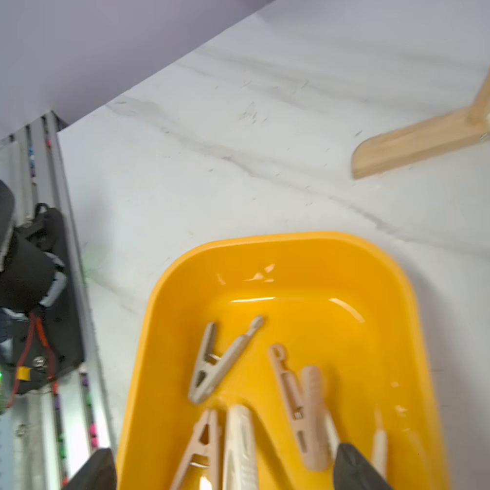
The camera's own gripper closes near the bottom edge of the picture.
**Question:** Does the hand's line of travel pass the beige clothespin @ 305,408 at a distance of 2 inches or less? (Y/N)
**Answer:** N

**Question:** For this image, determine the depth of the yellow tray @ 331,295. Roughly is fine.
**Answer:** 10 inches

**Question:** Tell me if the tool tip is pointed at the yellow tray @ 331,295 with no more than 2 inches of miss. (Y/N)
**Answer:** N

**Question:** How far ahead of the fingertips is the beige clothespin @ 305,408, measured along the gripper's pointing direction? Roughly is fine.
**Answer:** 4 inches

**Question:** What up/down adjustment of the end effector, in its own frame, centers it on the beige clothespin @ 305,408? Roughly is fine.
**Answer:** down by 3 inches

